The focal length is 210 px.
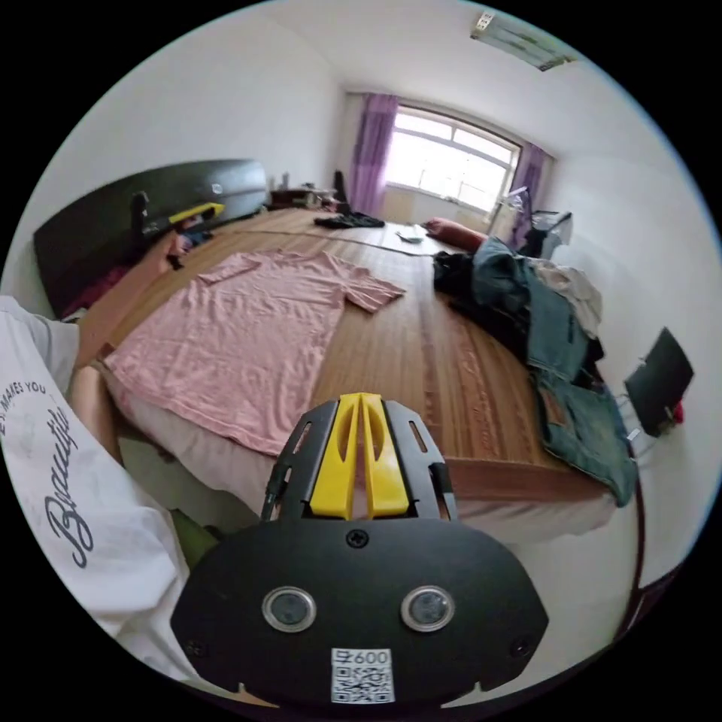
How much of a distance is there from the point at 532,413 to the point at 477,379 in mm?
189

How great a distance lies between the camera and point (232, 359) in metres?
0.481

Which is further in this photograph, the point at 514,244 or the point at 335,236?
the point at 514,244

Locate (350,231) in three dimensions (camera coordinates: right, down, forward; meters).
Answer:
(-0.065, -0.997, 1.331)

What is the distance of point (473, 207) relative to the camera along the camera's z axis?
3.232m

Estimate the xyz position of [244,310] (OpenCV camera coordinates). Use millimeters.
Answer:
(-368, -191, 609)

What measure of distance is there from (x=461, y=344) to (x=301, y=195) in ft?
9.102

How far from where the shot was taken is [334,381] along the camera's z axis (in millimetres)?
479

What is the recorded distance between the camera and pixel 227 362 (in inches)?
18.66

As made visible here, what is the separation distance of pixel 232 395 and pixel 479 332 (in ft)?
2.514

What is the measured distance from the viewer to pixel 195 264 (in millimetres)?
816

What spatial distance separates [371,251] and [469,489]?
3.838 ft

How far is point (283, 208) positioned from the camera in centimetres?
196.7

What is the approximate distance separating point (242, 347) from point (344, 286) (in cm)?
43.2

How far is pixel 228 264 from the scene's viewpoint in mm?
812

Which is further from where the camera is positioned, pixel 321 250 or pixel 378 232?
pixel 378 232

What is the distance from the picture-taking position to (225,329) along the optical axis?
1.783 feet

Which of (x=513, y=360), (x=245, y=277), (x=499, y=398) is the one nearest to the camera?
(x=499, y=398)

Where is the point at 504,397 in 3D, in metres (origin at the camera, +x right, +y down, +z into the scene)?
(0.384, 0.071, 0.481)

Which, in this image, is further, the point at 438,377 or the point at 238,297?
the point at 238,297

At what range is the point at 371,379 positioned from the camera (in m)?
0.496

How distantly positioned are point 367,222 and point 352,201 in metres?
2.977

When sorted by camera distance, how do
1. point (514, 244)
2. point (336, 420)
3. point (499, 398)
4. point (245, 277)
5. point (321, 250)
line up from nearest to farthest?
point (336, 420)
point (499, 398)
point (245, 277)
point (321, 250)
point (514, 244)
